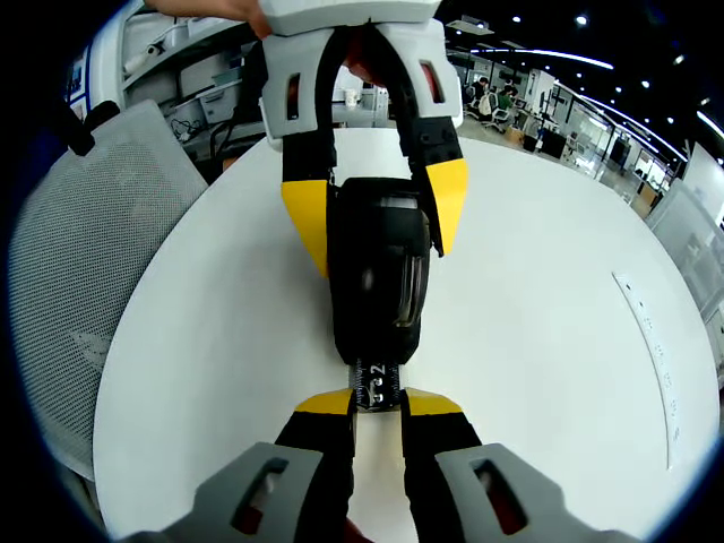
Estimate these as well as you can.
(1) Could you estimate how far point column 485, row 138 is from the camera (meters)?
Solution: 3.30 m
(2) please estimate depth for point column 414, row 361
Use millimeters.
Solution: 137 mm
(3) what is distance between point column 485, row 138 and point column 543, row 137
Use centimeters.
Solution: 149 cm
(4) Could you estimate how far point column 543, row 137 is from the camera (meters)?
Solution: 3.24 m
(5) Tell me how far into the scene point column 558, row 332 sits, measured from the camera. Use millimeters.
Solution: 149 mm
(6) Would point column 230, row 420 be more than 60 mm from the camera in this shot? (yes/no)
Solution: yes
